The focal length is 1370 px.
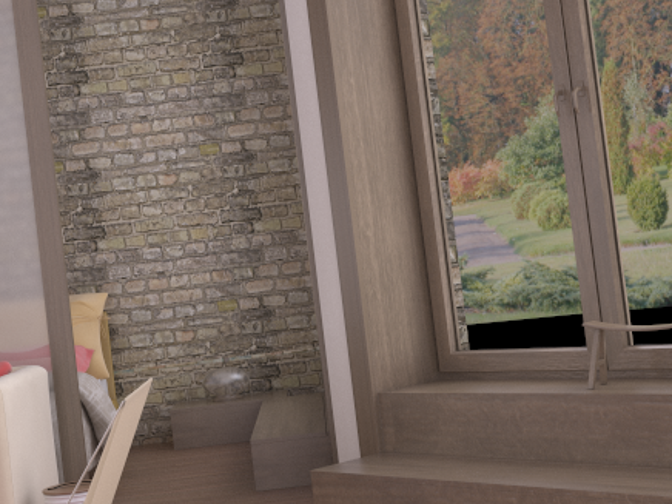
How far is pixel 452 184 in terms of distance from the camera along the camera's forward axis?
5.70m

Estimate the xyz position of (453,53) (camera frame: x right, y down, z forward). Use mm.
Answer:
(486, -821, 5623)

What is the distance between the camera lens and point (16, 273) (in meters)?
5.84

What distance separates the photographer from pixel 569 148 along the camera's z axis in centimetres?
520

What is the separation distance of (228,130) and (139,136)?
572 mm

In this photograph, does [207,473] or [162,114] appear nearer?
[207,473]

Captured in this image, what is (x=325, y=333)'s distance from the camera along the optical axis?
5.83 meters

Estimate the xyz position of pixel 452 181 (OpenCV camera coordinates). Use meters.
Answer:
(0.48, -0.30, 5.69)

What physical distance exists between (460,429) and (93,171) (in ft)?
13.5

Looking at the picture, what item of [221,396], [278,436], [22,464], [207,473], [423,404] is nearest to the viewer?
[22,464]

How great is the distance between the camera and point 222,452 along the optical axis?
7898 mm

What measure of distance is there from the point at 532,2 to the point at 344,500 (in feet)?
6.70

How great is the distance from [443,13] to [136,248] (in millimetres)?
3605

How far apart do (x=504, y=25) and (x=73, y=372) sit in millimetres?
2318

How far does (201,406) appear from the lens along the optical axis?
8261mm

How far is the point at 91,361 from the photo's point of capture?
327 inches

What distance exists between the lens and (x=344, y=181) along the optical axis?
5605 millimetres

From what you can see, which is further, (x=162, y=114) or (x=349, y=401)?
(x=162, y=114)

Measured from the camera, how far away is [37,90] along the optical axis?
582 cm

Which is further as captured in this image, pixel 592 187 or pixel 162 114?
pixel 162 114

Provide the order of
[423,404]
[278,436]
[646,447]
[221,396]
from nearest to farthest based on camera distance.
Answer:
1. [646,447]
2. [423,404]
3. [278,436]
4. [221,396]

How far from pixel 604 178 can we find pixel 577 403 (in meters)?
0.86

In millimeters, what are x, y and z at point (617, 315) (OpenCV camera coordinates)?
(1042, 232, 5113)
